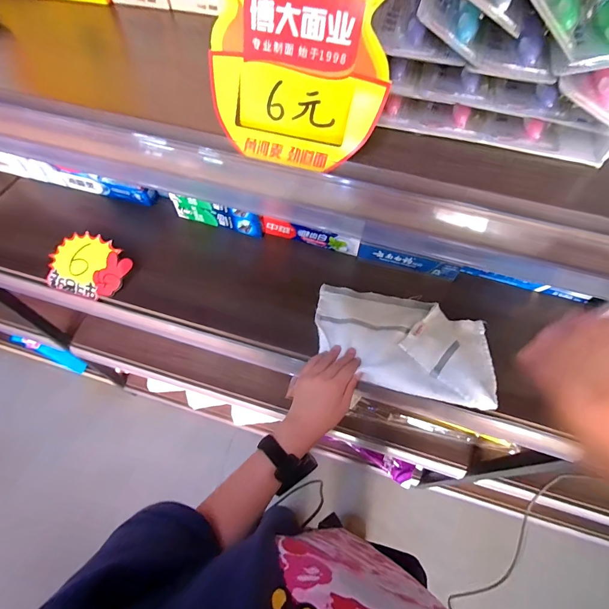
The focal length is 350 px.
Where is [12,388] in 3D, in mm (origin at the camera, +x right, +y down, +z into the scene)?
(-1283, 371, 1517)

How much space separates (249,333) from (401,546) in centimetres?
91.0

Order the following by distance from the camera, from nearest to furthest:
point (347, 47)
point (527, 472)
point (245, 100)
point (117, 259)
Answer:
point (347, 47), point (245, 100), point (117, 259), point (527, 472)

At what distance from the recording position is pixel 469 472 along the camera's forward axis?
2.852 feet

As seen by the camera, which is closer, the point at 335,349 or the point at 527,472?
the point at 335,349

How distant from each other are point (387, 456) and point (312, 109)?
1131 mm

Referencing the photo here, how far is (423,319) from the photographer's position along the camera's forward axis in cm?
58.6

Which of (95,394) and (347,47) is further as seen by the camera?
(95,394)

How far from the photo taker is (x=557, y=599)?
0.596 m

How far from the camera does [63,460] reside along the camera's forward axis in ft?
4.853

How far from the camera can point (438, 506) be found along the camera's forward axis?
1.086 m

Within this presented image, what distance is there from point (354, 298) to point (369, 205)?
0.346 m

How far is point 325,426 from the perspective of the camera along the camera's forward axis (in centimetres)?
48.3

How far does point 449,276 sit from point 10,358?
1868 mm

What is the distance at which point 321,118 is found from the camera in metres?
0.242

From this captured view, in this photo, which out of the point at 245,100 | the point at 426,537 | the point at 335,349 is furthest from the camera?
the point at 426,537

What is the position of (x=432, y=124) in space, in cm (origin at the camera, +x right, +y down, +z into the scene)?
(9.6, -13.5, 25.9)

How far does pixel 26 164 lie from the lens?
2.445 feet

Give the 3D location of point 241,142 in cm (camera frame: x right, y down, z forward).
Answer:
(-4.6, -11.8, 25.2)

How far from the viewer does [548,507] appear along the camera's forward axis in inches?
25.86

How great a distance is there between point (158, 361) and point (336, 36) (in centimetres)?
97.9

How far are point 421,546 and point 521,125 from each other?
1230 millimetres

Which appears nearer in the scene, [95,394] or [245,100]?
[245,100]
